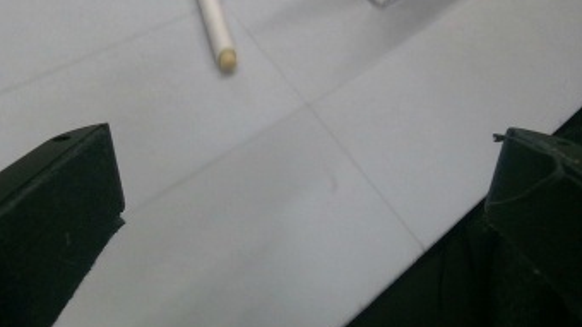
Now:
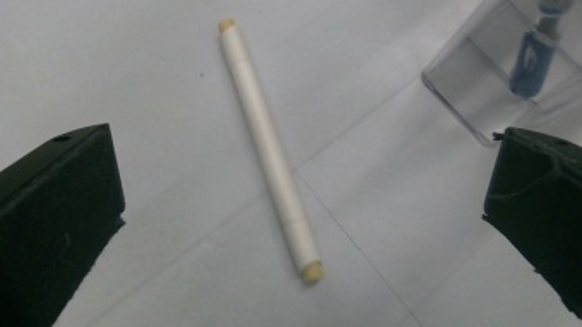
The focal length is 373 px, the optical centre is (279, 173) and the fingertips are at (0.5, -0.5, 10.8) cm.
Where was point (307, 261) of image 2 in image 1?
[223, 46]
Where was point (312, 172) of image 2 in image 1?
[236, 4]
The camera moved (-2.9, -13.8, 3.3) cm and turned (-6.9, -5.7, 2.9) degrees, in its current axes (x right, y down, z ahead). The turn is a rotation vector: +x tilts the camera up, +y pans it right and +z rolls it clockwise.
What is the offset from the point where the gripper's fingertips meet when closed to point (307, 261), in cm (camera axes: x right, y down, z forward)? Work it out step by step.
Same point in image 1: (223, 46)
Lens distortion: small
Corrected for the turn = (223, 46) rotated by (6.9, 5.7, -2.9) degrees = (251, -3)
Shift in y = -3 - 261 = -264 px
Pixels from centre = -3 - 173 = -176 px
Depth = (focal length * move down - pixels from centre * move ahead) / shift = (373 * (-13.8) - (-176) * 3.3) / (-264) = (-5147.4 - (-580.8)) / (-264) = -4566.6 / (-264) = 17.3 cm
Right of the camera = (x - centre x) * depth / focal length = (307 - 279) * 17.3 / 373 = 1.3 cm
Down from the camera = (y - centre y) * depth / focal length = (261 - 173) * 17.3 / 373 = 4.1 cm
Offset = (right, down, depth) - fingertips = (1.3, 4.1, 17.3) - (0.5, -0.5, 10.8) = (0.8, 4.6, 6.5) cm
Would the fingertips close on that exact spot? no
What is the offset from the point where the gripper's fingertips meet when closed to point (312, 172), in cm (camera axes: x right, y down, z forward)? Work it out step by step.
Same point in image 1: (236, 4)
Lens distortion: small
Corrected for the turn = (236, 4) rotated by (6.9, 5.7, -2.9) degrees = (262, -50)
Shift in y = -50 - 172 = -222 px
Pixels from centre = -50 - 173 = -223 px
Depth = (focal length * move down - pixels from centre * move ahead) / shift = (373 * (-13.8) - (-223) * 3.3) / (-222) = (-5147.4 - (-735.9)) / (-222) = -4411.5 / (-222) = 19.9 cm
Right of the camera = (x - centre x) * depth / focal length = (312 - 279) * 19.9 / 373 = 1.8 cm
Down from the camera = (y - centre y) * depth / focal length = (172 - 173) * 19.9 / 373 = -0.1 cm
Offset = (right, down, depth) - fingertips = (1.8, -0.1, 19.9) - (0.5, -0.5, 10.8) = (1.3, 0.4, 9.1) cm
Would the fingertips close on that exact spot? no
